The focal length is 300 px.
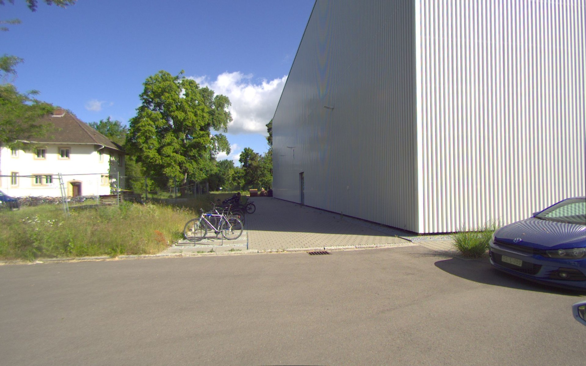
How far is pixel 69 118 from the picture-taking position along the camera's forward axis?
41.7 meters

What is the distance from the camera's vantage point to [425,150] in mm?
9041

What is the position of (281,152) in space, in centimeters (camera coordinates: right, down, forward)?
(-182, -429, 4116)

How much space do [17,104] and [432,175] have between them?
1888cm

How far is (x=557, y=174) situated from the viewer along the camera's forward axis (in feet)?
32.3

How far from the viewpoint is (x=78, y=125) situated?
133 ft

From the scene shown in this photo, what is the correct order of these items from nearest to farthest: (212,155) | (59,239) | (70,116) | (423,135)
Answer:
(59,239) < (423,135) < (70,116) < (212,155)

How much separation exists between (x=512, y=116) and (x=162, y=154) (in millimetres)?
40036

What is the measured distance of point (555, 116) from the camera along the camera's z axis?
388 inches

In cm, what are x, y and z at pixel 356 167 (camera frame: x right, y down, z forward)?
(280, -78, 1377)

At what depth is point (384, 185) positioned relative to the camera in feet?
36.2

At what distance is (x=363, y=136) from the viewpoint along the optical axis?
42.5 feet

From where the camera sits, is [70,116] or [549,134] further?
[70,116]

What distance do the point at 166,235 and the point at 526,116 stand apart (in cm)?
1181

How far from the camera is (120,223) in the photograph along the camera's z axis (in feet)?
28.1

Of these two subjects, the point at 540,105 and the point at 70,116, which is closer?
the point at 540,105

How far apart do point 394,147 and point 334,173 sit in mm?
7029

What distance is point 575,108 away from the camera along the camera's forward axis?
998 cm

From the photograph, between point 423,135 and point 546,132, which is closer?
point 423,135

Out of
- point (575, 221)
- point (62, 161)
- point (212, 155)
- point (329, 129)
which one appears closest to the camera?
point (575, 221)

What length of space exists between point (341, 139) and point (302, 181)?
36.0 ft

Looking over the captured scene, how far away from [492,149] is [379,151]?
11.8ft

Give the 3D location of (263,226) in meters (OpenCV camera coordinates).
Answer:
(-1.29, 1.59, 12.04)
